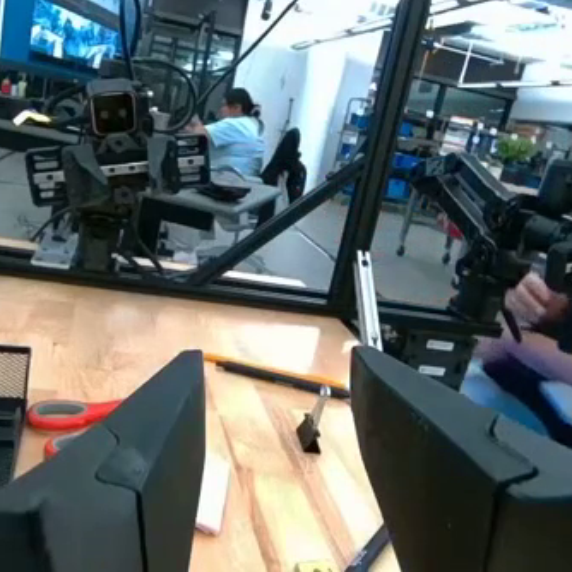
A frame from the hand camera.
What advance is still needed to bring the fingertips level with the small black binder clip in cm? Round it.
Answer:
29 centimetres
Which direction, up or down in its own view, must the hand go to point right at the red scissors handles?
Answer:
down
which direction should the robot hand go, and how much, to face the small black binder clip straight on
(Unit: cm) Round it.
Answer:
right 6 centimetres, down 23 centimetres
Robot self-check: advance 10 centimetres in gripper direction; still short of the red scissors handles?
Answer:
yes
